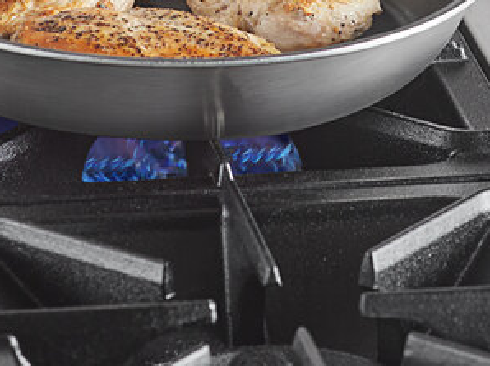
Estimate, in the real 3D scene, the distance from the chicken breast at (x=138, y=33) to the cast iron burner grate at (x=249, y=242).
12.9 centimetres
For this image, determine the depth of the chicken breast at (x=138, y=33).
111.6 centimetres
Estimate how far from the lens the pan rim is.
104.0 centimetres
what depth is the cast iron burner grate at (x=249, y=242) at
102.7 centimetres
